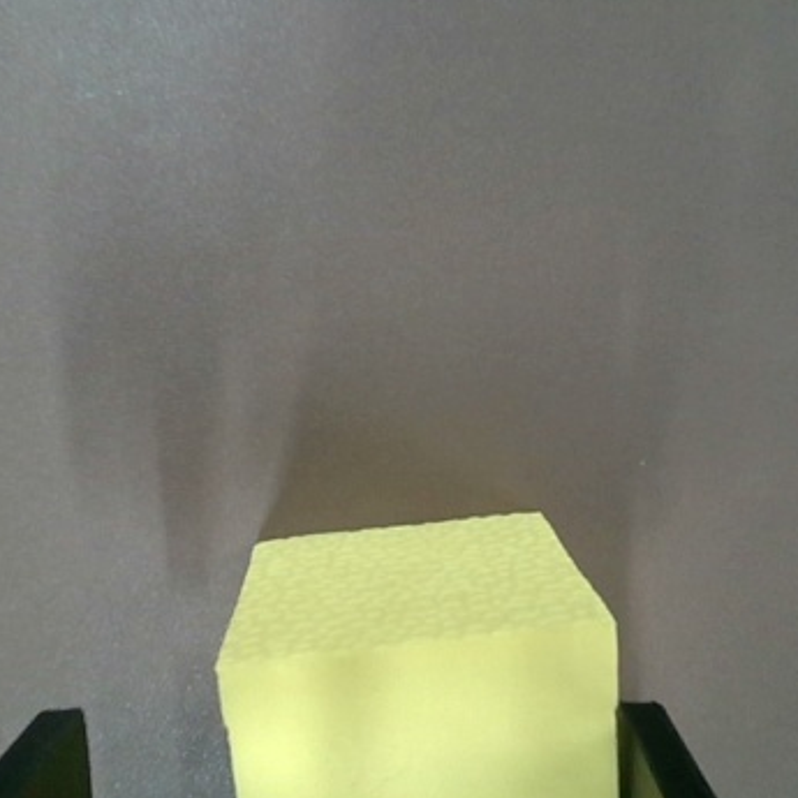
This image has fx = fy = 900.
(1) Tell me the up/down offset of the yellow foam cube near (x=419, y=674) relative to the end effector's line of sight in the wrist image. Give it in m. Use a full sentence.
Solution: The vertical component of the yellow foam cube near (x=419, y=674)'s offset from the gripper axis, in the wrist image, is 0.023 metres up.
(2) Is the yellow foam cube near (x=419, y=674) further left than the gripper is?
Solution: no
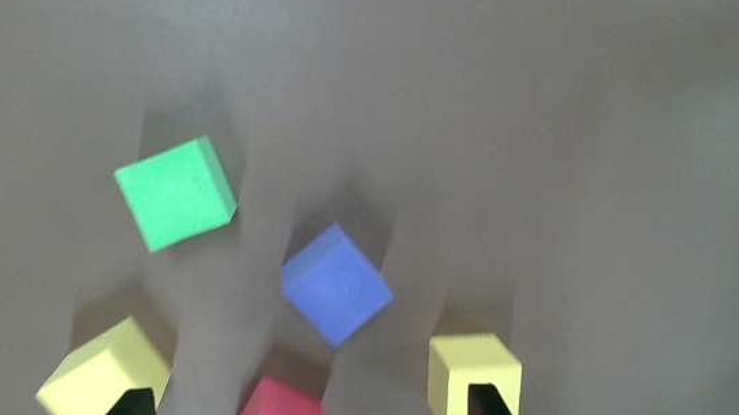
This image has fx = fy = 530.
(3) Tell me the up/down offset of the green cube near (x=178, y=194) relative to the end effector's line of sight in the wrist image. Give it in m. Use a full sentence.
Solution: The vertical component of the green cube near (x=178, y=194)'s offset from the gripper axis, in the wrist image, is 0.042 metres up.
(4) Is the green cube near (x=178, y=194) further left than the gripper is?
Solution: yes
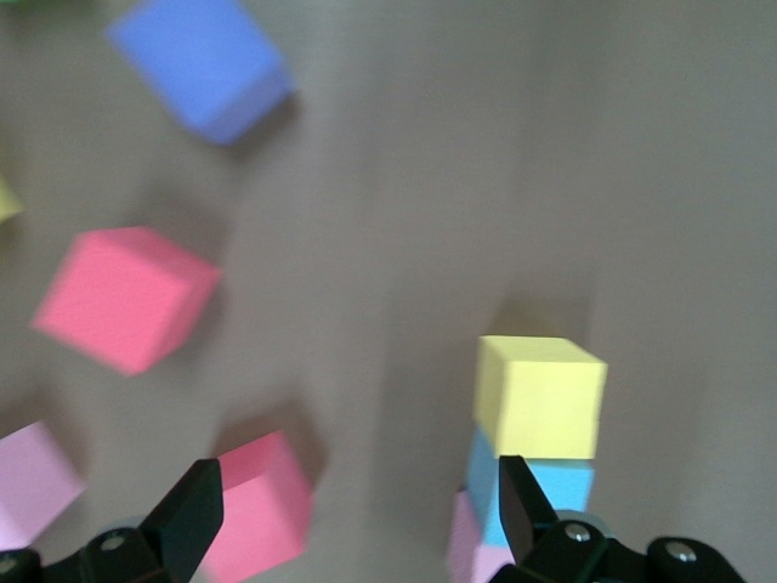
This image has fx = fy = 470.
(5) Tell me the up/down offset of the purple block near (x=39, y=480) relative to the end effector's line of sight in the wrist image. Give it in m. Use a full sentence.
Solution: The vertical component of the purple block near (x=39, y=480)'s offset from the gripper axis, in the wrist image, is 0.084 metres down.
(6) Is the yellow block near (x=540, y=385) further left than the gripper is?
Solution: no
